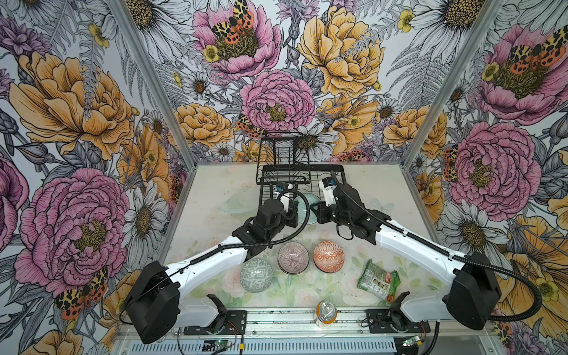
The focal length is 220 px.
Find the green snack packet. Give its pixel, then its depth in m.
(384, 284), 0.801 m
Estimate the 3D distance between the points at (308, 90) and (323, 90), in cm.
6.4
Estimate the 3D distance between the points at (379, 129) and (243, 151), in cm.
71.1
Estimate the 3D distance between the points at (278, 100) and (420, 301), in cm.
88.3
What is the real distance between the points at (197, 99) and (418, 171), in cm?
114.2
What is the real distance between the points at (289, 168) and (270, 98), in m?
0.324
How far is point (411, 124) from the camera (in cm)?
109.9
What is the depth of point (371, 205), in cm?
107.2
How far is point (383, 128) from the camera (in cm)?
111.7
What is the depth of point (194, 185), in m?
1.149
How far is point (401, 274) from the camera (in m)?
0.859
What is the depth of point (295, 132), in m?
1.122
